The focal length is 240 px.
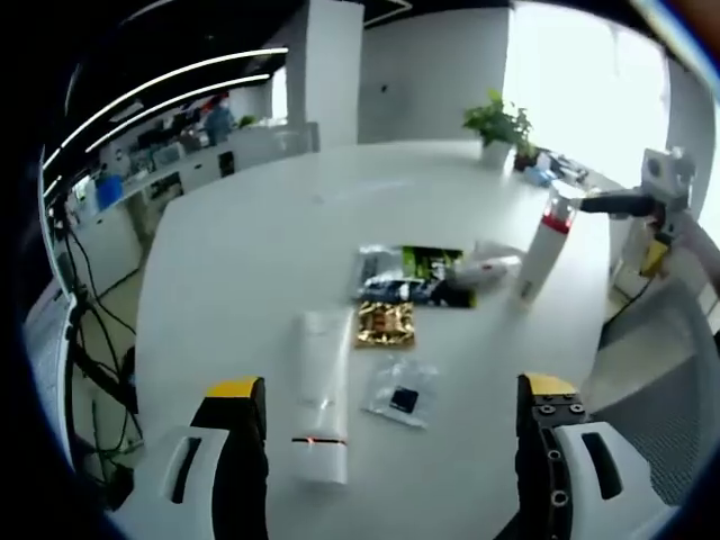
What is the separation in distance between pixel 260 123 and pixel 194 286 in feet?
17.182

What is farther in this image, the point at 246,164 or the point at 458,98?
the point at 458,98

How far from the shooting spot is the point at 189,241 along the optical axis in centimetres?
38.8

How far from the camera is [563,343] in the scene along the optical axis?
0.231 m

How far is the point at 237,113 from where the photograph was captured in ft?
10.348

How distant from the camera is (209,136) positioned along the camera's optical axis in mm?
2441

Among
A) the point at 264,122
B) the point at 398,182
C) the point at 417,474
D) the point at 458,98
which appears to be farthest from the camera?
the point at 264,122

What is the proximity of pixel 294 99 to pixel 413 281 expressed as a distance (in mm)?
2812

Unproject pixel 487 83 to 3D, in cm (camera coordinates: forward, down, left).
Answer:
(164.4, -195.6, -105.5)

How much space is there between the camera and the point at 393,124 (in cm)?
258.9

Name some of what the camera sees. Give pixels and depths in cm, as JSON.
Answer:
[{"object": "white counter", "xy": [259, 248], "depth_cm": 36.6}]

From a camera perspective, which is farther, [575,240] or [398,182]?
[398,182]

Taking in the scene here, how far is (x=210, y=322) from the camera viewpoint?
9.56 inches

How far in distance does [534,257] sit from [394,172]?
0.562 m

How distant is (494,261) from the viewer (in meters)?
0.301

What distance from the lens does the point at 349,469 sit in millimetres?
143

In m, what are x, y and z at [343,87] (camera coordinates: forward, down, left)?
(2.022, -2.127, 0.443)

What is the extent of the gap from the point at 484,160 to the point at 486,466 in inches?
43.79
